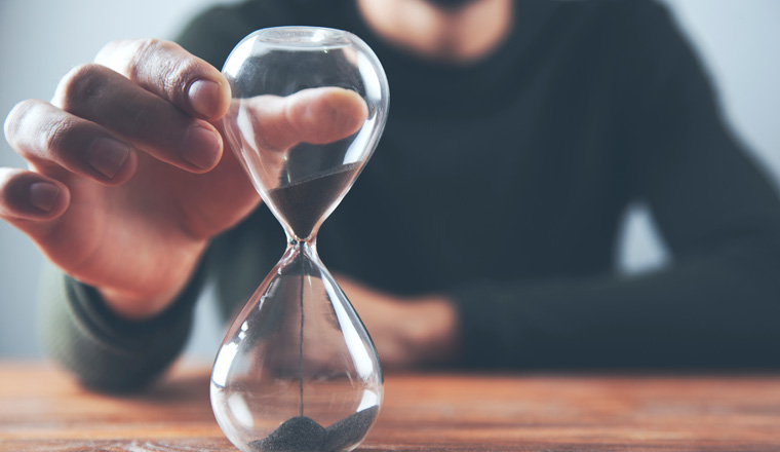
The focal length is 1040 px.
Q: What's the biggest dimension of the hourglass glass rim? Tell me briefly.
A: Looks like 3.8 cm.
